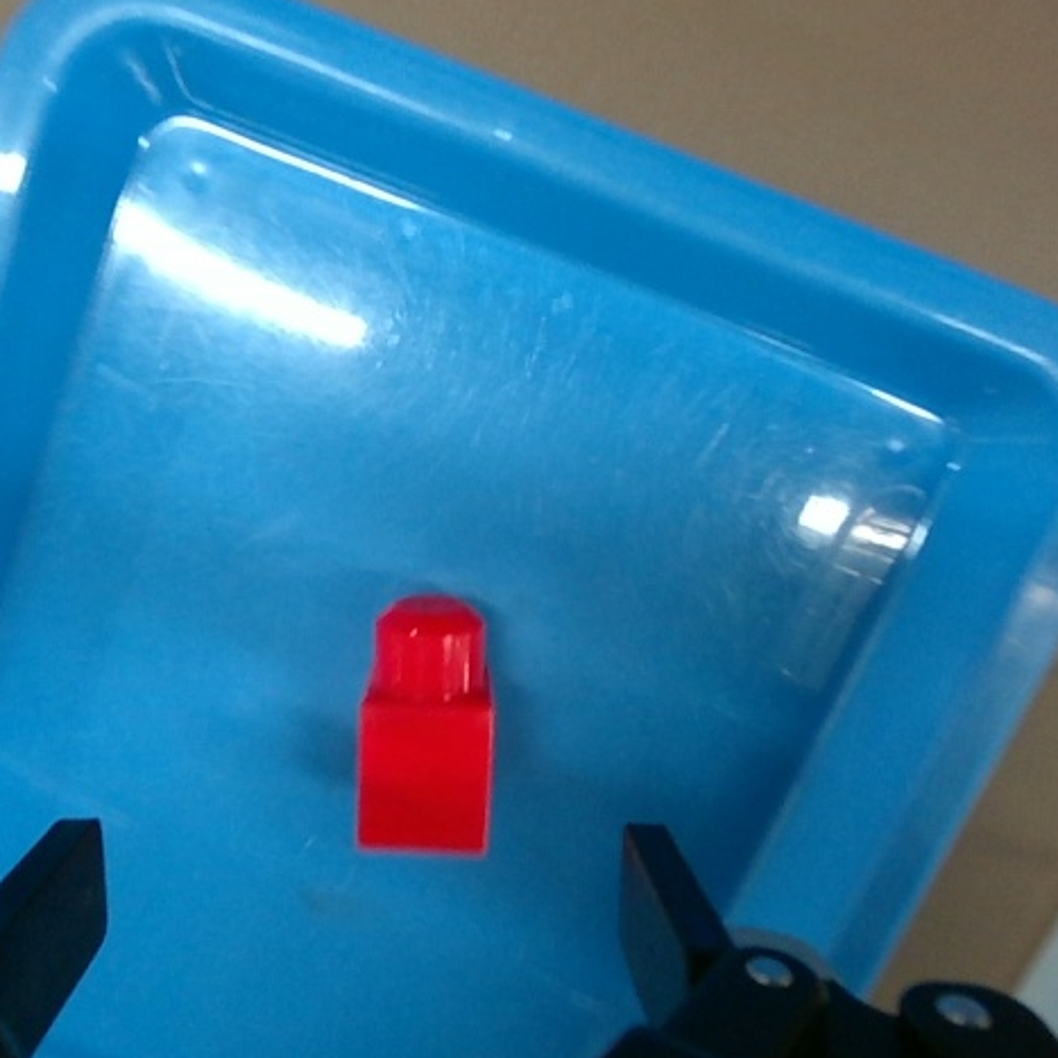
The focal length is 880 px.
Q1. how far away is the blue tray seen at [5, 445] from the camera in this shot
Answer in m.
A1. Approx. 0.214 m

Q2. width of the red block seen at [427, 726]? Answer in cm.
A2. Approx. 3.1 cm

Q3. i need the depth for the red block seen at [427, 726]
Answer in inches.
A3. Approx. 8.0 in

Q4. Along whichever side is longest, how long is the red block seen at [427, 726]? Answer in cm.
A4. Approx. 6.2 cm

